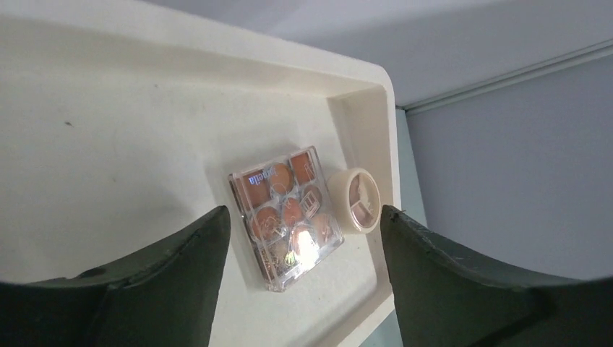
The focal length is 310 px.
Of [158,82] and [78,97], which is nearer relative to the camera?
[78,97]

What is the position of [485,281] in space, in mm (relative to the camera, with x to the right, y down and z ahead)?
(35, 21, 61)

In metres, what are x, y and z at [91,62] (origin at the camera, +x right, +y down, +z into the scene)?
(-0.083, -0.043, 0.117)

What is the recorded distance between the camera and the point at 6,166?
0.344 feet

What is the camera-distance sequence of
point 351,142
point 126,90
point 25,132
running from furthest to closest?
point 351,142, point 126,90, point 25,132

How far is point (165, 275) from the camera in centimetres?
8.1

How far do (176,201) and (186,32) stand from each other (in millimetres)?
74

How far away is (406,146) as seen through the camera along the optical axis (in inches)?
35.14

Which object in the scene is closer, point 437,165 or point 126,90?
point 126,90

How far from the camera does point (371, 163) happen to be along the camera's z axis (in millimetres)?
259

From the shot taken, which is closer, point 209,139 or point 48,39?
point 48,39

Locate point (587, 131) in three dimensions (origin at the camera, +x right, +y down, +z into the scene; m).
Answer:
(0.638, -0.099, 0.703)

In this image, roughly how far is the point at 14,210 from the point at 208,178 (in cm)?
7.4

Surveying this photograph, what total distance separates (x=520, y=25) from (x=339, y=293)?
1.660 feet

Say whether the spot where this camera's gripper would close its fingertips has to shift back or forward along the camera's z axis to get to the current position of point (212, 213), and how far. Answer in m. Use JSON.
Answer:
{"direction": "back", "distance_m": 0.021}

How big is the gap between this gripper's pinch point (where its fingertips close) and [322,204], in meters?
0.06

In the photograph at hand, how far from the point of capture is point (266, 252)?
173 millimetres

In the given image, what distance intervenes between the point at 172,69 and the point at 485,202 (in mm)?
915

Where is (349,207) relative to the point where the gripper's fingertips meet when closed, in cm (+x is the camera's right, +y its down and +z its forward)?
(3.0, 0.5, 6.6)

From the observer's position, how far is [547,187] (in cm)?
76.2

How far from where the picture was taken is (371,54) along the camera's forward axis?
1.554ft

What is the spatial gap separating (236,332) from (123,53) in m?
0.14

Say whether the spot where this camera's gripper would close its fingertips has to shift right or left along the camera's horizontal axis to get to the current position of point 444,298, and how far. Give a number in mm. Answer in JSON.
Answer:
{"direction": "right", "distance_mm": 36}

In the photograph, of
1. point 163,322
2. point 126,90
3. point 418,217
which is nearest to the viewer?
point 163,322

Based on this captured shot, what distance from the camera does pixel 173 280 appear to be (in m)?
0.09

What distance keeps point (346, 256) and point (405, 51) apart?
0.38 meters

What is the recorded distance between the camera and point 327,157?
0.766 ft
